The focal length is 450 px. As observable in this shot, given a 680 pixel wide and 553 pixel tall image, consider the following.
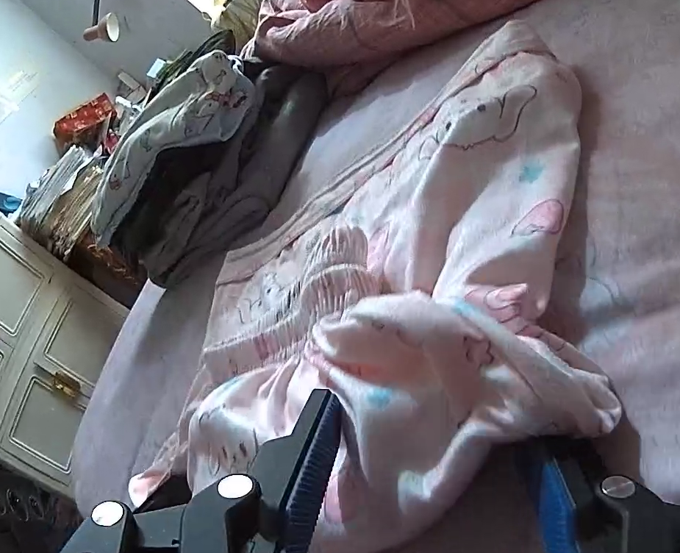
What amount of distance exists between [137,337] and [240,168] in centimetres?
32.7

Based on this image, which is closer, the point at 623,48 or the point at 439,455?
the point at 439,455

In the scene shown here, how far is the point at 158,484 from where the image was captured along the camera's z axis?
0.744 ft

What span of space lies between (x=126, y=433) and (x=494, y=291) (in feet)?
1.453

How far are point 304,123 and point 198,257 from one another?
208 millimetres

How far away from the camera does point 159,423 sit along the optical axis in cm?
34.6

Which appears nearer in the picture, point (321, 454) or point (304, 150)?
point (321, 454)

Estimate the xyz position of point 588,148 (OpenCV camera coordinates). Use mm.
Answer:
(94, -51, 151)

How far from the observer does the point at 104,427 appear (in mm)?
535

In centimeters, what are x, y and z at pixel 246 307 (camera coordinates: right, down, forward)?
(-6.4, 2.0, 30.6)

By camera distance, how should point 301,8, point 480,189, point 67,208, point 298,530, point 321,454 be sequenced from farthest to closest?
point 67,208 → point 301,8 → point 480,189 → point 321,454 → point 298,530

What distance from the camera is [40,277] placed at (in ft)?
4.014

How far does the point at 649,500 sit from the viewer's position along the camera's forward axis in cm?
5.9

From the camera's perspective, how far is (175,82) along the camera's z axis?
47.4cm

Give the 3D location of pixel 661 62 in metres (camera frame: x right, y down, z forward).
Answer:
(0.135, -0.096, 0.144)

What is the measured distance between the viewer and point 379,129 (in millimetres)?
351

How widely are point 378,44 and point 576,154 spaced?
1.099 feet

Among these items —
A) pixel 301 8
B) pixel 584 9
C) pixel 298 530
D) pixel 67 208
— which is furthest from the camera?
pixel 67 208

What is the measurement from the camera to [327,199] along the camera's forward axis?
1.003 ft

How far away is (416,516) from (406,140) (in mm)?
202

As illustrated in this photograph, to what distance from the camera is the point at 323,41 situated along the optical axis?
1.522 ft

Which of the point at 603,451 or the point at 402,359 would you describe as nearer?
the point at 603,451

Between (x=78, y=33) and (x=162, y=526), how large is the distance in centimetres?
236.9
